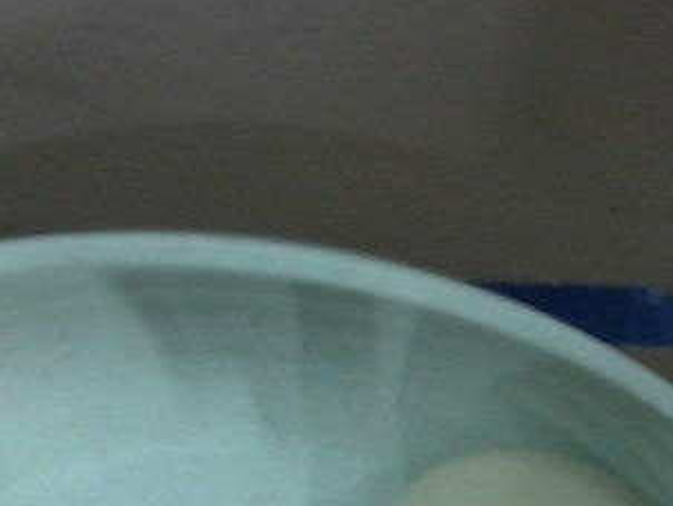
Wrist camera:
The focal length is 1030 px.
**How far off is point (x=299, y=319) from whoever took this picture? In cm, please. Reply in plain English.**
The distance between the lens and point (x=299, y=319) is 13.5 centimetres.

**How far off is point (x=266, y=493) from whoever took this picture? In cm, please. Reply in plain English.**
The distance between the lens and point (x=266, y=493) is 15.1 centimetres.

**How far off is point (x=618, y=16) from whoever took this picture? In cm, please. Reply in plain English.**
The distance between the lens and point (x=618, y=16) is 12.2 centimetres.

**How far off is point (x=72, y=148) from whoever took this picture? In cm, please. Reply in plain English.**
The distance between the lens and point (x=72, y=148) is 13.2 centimetres.

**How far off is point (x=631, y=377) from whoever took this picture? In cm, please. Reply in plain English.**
The distance between the lens and point (x=631, y=377) is 13.2 centimetres.

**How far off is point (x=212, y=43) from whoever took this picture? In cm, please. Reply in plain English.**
The distance between the lens and point (x=212, y=43) is 12.6 centimetres.

